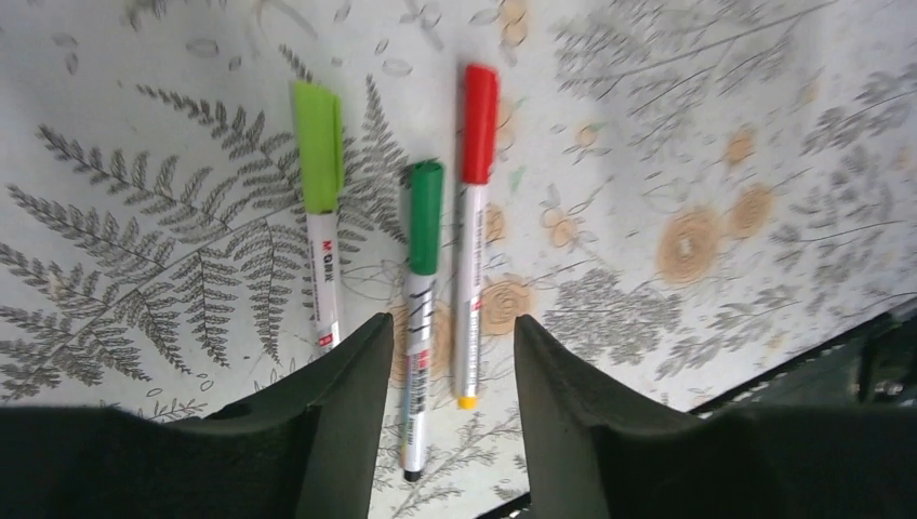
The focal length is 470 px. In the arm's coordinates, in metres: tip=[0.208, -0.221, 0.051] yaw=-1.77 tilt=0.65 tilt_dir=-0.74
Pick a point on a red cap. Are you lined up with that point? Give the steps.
Red cap: at (482, 87)
Spot straight below the gripper: (417, 282)
Error right in the picture ≈ 0.024 m
Error up in the picture ≈ 0.073 m
Picture right, in the arm's axes = (cos(yaw), sin(yaw)) = (cos(-1.77), sin(-1.77)) = (-0.198, -0.980)
Picture up, in the arm's axes = (-sin(yaw), cos(yaw)) = (0.980, -0.198)
Move = error right × picture right + error up × picture up = 0.024 × (-0.198, -0.980) + 0.073 × (0.980, -0.198) = (0.067, -0.038) m
Goal = tip + move = (0.208, -0.221) + (0.067, -0.038) = (0.275, -0.259) m
Length of the move = √(0.067² + (-0.038)²) = 0.077 m
Lined up (within 0.02 m)? 0.077 ≥ 0.02, so no
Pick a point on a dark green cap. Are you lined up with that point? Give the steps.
Dark green cap: at (428, 170)
Spot straight below the gripper: (417, 282)
Error right in the picture ≈ 0.004 m
Error up in the picture ≈ 0.045 m
Picture right, in the arm's axes = (cos(yaw), sin(yaw)) = (cos(-1.77), sin(-1.77)) = (-0.198, -0.980)
Picture up, in the arm's axes = (-sin(yaw), cos(yaw)) = (0.980, -0.198)
Move = error right × picture right + error up × picture up = 0.004 × (-0.198, -0.980) + 0.045 × (0.980, -0.198) = (0.043, -0.013) m
Goal = tip + move = (0.208, -0.221) + (0.043, -0.013) = (0.251, -0.234) m
Length of the move = √(0.043² + (-0.013)²) = 0.045 m
Lined up (within 0.02 m)? 0.045 ≥ 0.02, so no
